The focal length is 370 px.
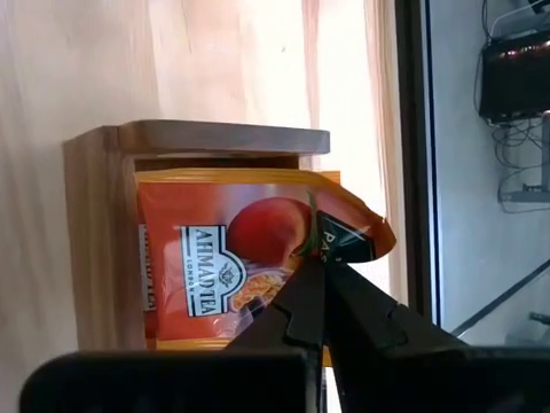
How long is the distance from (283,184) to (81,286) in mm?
90

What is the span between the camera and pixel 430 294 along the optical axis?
277 millimetres

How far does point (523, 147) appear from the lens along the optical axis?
2334 mm

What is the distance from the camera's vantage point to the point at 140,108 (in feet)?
0.494

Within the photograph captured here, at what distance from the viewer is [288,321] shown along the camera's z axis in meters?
0.067

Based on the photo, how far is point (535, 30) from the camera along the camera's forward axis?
205.7cm

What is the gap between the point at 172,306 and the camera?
0.110 m

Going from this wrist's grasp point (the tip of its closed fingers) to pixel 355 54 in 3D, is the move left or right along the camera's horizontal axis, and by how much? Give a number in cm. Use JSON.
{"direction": "right", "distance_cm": 3.8}

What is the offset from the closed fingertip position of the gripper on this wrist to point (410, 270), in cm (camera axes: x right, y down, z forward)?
(9.0, 3.0, 17.3)

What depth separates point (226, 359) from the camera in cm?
3.5

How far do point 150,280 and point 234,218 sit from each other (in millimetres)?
31

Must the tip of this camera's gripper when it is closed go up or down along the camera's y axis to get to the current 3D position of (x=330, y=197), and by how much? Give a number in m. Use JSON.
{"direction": "up", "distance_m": 0.022}

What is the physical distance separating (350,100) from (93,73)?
0.154m

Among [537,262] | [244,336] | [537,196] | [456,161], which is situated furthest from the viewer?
[537,262]

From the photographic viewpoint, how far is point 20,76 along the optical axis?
124 mm

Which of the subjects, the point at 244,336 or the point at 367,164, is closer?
the point at 244,336

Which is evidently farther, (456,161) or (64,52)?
(456,161)

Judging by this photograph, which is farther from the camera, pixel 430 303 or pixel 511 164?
pixel 511 164

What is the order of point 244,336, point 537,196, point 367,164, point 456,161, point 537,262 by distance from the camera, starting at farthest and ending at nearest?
point 537,262 > point 537,196 > point 456,161 > point 367,164 > point 244,336

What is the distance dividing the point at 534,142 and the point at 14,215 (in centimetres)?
279.4

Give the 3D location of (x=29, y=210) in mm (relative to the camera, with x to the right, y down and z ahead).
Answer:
(-83, 1, 129)

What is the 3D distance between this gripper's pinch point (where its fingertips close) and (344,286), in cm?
2.5

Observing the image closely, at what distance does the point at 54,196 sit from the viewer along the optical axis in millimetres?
134

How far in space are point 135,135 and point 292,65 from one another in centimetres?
12.5

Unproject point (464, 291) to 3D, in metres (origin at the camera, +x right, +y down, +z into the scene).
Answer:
(1.084, 0.487, 2.078)

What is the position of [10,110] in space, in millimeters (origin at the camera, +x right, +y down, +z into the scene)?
(-86, -31, 124)

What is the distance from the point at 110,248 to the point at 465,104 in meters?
2.211
